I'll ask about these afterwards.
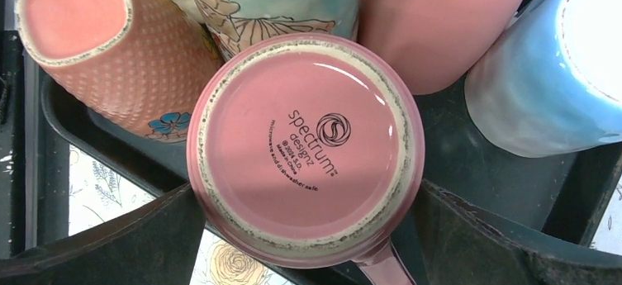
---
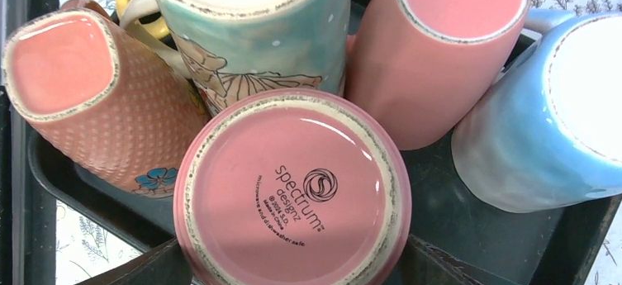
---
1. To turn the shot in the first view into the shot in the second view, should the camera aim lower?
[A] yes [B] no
[B] no
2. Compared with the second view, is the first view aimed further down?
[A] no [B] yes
[B] yes
